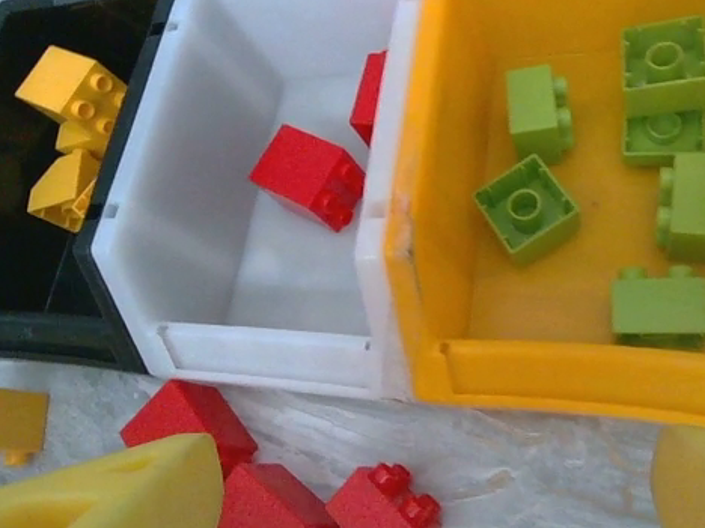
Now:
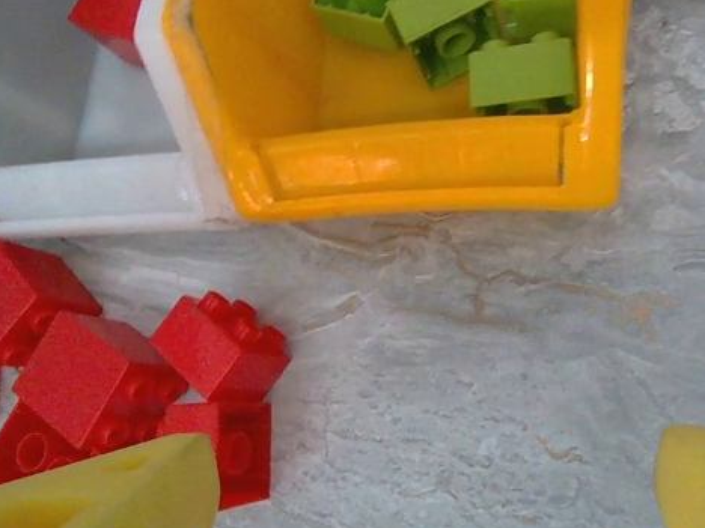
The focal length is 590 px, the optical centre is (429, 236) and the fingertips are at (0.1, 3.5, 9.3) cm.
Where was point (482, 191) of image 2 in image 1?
[652, 411]
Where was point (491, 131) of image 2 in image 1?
[666, 362]
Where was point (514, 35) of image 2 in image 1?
[664, 258]
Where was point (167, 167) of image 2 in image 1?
[354, 350]
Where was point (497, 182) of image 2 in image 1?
[668, 405]
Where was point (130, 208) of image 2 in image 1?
[311, 376]
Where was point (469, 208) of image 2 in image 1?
[634, 419]
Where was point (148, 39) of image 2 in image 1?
[366, 258]
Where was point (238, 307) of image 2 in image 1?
[399, 474]
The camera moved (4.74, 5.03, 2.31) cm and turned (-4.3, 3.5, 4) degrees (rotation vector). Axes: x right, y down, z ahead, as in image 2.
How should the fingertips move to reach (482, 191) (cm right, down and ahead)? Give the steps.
In image 1: (652, 411)
Lens distortion: small
With the camera's turn undone = (652, 411) rotated by (4.3, -3.5, -4) degrees = (618, 347)
Disparity in y = 347 - 191 = 156 px
Pixels from centre = 347 - 236 = 111 px
Depth = (focal length × move down - pixels from centre × move ahead) / disparity = (590 × 5.03 - 111 × 2.31) / 156 = (2967.7 - 256.41) / 156 = 2711.29 / 156 = 17.4 cm
Right of the camera = (x - centre x) × depth / focal length = (482 - 429) × 17.4 / 590 = 1.6 cm
Down from the camera = (y - centre y) × depth / focal length = (191 - 236) × 17.4 / 590 = -1.3 cm
From the fingertips = (right, down, depth) - fingertips = (1.6, -1.3, 17.4) - (0.1, 3.5, 9.3) = (1.5, -4.8, 8.1) cm
Between the fingers? no
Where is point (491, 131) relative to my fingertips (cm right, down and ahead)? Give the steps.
In image 1: (666, 362)
Lens distortion: small
With the camera's turn undone = (666, 362) rotated by (4.3, -3.5, -4) degrees = (629, 299)
Disparity in y = 299 - 131 = 168 px
Pixels from centre = 299 - 236 = 63 px
Depth = (focal length × move down - pixels from centre × move ahead) / disparity = (590 × 5.03 - 63 × 2.31) / 168 = (2967.7 - 145.53) / 168 = 2822.17 / 168 = 16.8 cm
Right of the camera = (x - centre x) × depth / focal length = (491 - 429) × 16.8 / 590 = 1.8 cm
Down from the camera = (y - centre y) × depth / focal length = (131 - 236) × 16.8 / 590 = -3.0 cm
From the fingertips = (right, down, depth) - fingertips = (1.8, -3.0, 16.8) - (0.1, 3.5, 9.3) = (1.7, -6.5, 7.5) cm
Between the fingers? no
